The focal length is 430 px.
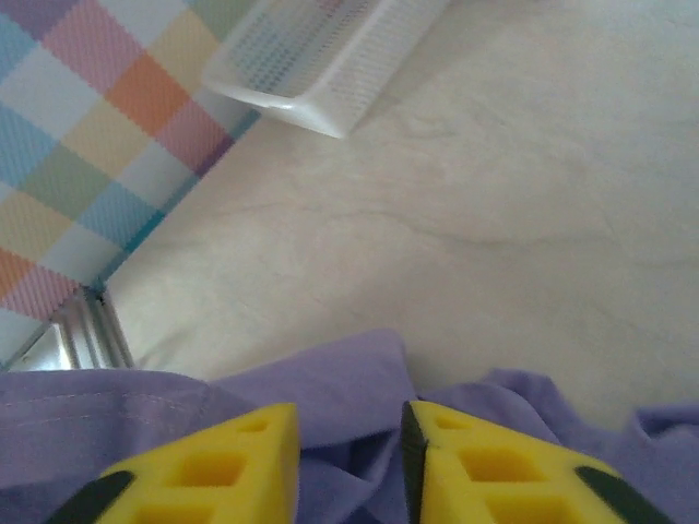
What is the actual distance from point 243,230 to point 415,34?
33.8 cm

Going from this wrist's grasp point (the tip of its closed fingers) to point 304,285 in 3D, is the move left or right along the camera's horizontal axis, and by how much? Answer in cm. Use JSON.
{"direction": "left", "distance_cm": 4.5}

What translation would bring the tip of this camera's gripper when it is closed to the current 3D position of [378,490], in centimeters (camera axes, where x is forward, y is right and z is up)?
(17.8, 2.0, -10.9)

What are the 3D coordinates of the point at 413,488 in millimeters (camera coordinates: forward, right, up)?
(83, 13, -44)

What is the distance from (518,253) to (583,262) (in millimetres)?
51

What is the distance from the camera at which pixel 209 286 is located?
21.43 inches

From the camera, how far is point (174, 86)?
2.085ft

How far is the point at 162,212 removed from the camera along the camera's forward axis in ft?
2.374

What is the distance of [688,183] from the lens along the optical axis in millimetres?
331

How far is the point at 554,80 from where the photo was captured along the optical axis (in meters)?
0.438

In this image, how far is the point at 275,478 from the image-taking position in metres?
0.068

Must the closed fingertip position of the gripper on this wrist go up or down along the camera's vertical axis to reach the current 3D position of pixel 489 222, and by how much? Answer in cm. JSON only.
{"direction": "up", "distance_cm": 7.4}

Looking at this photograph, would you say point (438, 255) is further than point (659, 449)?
Yes

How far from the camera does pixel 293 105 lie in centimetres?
45.8

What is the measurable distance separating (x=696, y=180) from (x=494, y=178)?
15.5 centimetres

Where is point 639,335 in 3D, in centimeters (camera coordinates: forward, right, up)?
(30.0, 20.9, -5.1)

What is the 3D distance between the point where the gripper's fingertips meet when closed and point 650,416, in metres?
0.231

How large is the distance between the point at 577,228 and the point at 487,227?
74mm

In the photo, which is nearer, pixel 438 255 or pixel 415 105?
pixel 438 255

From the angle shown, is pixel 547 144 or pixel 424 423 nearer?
pixel 424 423

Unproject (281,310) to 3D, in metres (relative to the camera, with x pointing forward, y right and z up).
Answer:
(0.470, -0.069, -0.051)

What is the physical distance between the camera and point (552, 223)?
14.53 inches

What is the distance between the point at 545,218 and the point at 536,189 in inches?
1.31

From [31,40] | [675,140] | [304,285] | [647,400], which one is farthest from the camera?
[31,40]

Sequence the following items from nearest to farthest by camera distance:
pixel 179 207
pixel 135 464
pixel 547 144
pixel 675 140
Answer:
pixel 135 464, pixel 675 140, pixel 547 144, pixel 179 207

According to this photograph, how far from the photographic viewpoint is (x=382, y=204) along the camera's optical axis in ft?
1.543

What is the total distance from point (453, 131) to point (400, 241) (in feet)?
0.468
